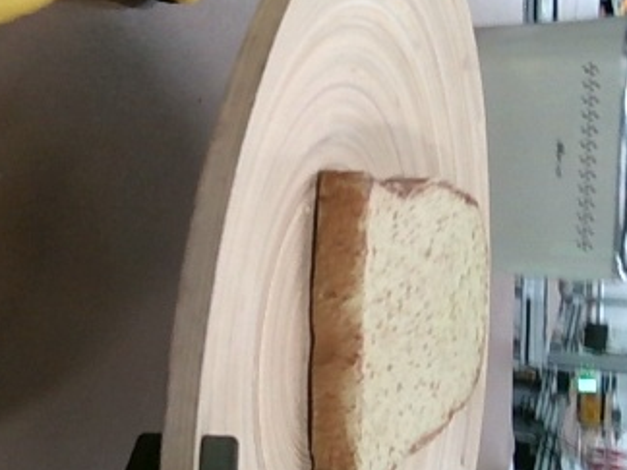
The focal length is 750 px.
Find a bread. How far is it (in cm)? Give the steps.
Location: (403, 265)
Edges: (397, 464), (402, 180)
Apparent size = sqrt((402 - 397)**2 + (464 - 180)**2) = 284 px
True size ~ 9.6 cm
Distance from the camera = focal length * true size / apparent size = 750 * 9.6 / 284 = 25.4 cm
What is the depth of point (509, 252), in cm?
74.7
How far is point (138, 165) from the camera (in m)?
0.295
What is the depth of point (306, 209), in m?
0.222
